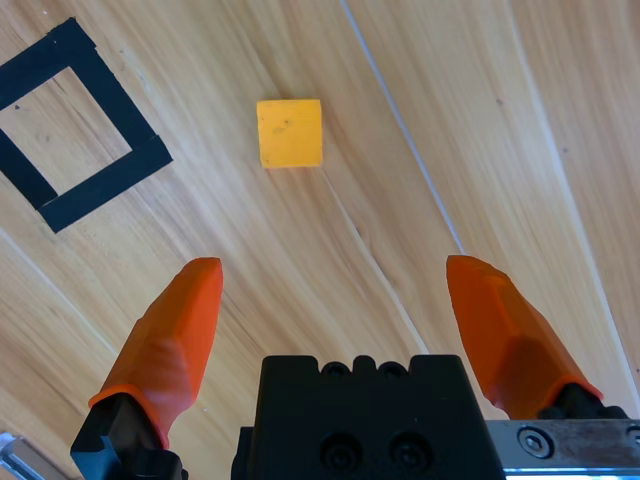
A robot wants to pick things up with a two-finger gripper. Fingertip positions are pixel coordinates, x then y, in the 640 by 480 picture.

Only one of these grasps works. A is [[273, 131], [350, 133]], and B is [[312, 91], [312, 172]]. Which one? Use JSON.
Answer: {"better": "B", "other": "finger_hits_object"}

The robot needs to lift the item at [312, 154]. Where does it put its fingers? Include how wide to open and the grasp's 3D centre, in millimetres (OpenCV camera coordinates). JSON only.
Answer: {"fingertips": [[243, 133], [332, 132]], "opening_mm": 61, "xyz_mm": [-21, -79, 268]}

